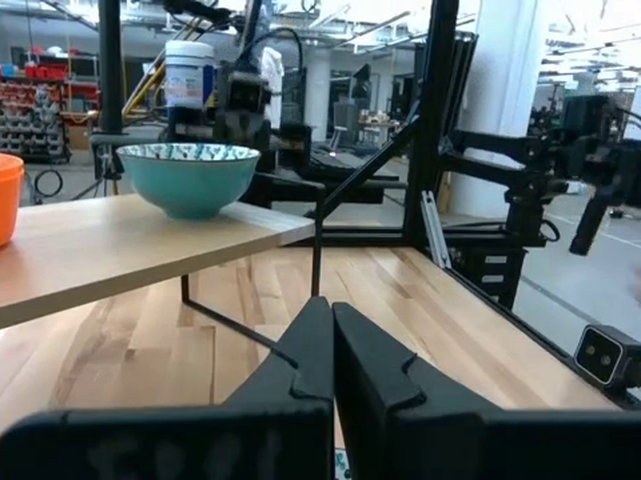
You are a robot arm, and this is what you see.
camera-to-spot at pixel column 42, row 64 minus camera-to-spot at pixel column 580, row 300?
103.8 cm
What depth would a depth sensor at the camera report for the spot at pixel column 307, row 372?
6.8 cm
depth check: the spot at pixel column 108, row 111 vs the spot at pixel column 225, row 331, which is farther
the spot at pixel column 108, row 111
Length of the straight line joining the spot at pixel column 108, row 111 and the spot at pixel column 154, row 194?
71.1 cm
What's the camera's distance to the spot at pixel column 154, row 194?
34.1 cm
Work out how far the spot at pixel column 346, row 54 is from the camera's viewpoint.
359.2 cm
